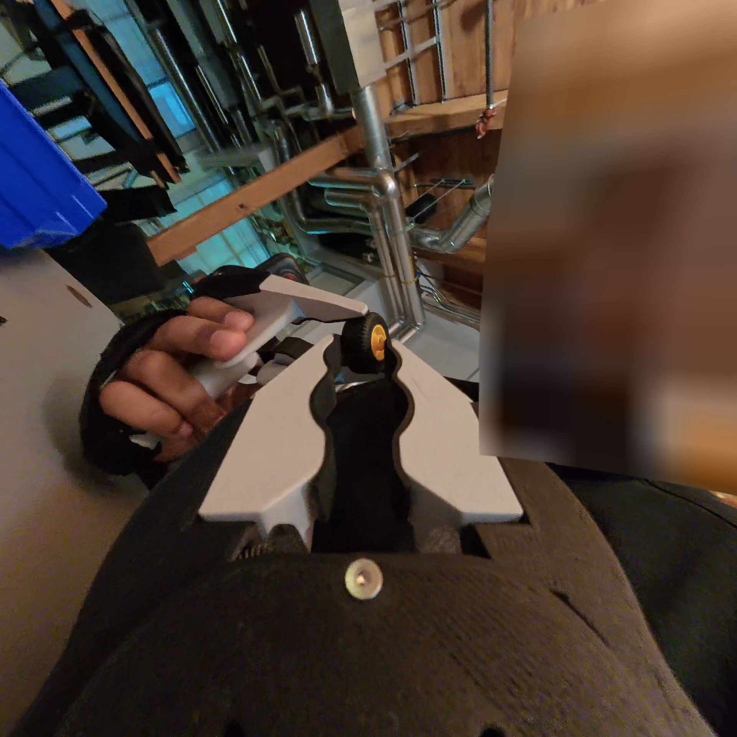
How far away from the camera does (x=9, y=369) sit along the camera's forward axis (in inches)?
7.34

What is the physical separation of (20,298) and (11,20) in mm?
1836

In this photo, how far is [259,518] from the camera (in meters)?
0.063

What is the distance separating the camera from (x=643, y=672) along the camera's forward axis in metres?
0.044

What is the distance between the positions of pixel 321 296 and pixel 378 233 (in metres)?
3.057

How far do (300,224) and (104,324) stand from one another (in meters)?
4.063

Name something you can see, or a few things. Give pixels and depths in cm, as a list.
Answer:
- pale worktop [36, 399]: 18.8 cm
- small black wheel [365, 347]: 14.2 cm
- blue bin [36, 171]: 23.1 cm

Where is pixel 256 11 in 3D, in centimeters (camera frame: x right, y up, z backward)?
(-111.6, 357.2, -309.5)

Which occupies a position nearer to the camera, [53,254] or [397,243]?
[53,254]

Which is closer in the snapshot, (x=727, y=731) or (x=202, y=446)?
(x=202, y=446)

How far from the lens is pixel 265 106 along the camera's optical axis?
351.2cm

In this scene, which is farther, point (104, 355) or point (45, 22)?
point (45, 22)

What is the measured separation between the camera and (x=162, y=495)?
0.067 metres

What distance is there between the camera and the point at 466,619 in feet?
0.150

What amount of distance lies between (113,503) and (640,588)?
13.43 inches

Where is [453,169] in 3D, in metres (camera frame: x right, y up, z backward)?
(0.821, 1.928, -3.000)

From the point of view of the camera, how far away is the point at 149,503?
0.215 feet

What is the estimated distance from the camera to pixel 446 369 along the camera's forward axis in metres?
3.107
